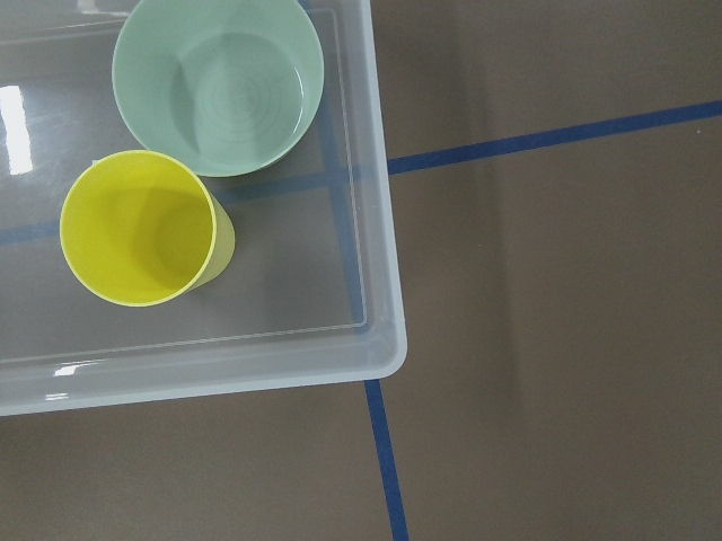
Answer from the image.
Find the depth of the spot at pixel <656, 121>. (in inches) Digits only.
13.4
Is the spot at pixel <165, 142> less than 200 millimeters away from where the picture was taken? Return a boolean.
false
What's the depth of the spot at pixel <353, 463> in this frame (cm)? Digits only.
33.5
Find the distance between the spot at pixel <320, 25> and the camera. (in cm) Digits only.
33.9
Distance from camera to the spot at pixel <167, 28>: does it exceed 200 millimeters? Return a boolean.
true
